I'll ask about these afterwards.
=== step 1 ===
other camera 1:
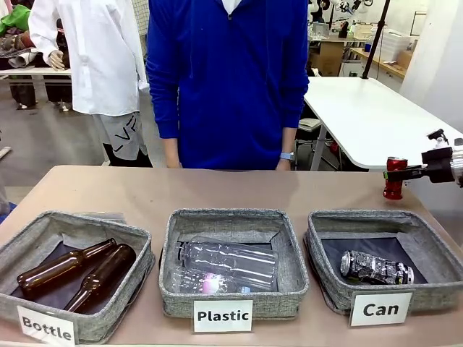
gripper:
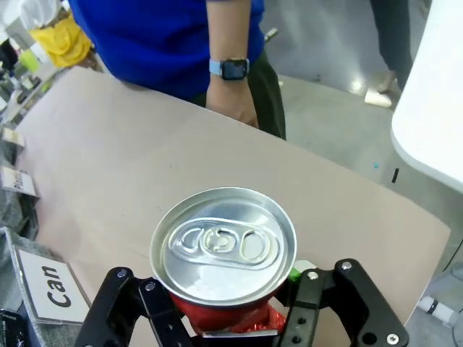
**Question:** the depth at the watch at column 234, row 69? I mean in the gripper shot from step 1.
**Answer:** Approx. 341 millimeters

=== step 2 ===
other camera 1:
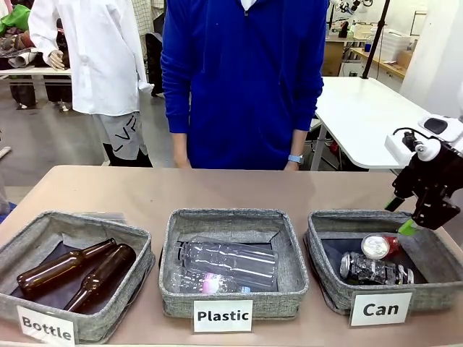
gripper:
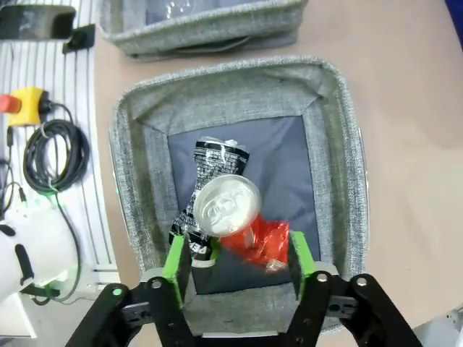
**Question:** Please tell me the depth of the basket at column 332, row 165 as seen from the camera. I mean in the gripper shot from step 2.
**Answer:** Approx. 282 millimeters

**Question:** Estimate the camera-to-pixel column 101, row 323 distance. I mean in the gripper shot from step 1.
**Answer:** Approx. 74 millimeters

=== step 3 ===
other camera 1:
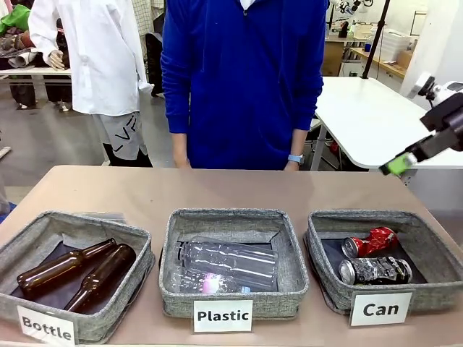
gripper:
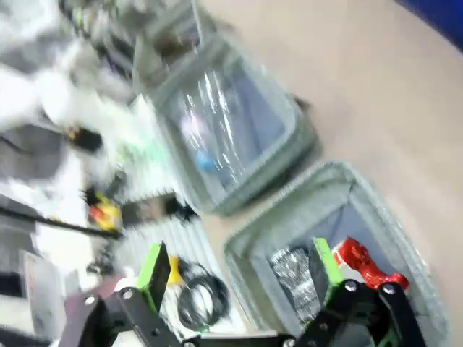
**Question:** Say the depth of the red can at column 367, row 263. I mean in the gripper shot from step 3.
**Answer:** Approx. 294 millimeters

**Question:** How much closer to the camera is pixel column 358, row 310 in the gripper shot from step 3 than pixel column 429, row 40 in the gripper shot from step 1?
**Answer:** 217 millimeters

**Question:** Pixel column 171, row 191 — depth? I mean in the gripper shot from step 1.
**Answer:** Approx. 299 millimeters

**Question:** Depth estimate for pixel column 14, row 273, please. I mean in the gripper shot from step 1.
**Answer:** Approx. 290 millimeters

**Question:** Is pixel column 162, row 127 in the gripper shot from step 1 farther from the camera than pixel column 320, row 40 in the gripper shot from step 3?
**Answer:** No

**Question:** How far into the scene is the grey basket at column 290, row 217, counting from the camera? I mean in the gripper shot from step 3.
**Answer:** Approx. 393 millimeters

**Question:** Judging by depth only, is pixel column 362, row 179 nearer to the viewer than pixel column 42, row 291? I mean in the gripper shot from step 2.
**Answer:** Yes

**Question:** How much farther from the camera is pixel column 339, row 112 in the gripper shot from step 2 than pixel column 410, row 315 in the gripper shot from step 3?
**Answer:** 169 millimeters

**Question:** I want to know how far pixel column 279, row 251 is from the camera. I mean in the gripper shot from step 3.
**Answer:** Approx. 399 millimeters

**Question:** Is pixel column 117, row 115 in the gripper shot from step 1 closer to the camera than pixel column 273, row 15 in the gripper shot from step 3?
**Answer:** Yes

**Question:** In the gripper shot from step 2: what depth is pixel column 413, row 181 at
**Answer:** Approx. 304 millimeters

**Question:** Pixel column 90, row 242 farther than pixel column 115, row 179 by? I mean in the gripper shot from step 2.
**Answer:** Approx. 219 millimeters

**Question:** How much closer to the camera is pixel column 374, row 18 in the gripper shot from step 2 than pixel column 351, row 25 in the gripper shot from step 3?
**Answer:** 136 millimeters

